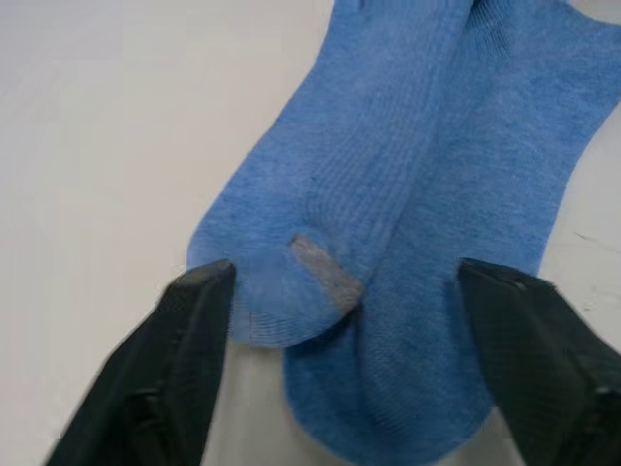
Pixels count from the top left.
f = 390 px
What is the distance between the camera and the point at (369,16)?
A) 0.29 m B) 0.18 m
B)
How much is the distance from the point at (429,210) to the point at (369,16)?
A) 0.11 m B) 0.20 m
A)
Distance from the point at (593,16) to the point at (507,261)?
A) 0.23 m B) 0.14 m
B)
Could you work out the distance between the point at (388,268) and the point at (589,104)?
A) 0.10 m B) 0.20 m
A)
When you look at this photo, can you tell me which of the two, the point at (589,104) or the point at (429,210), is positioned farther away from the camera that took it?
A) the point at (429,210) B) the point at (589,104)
B)
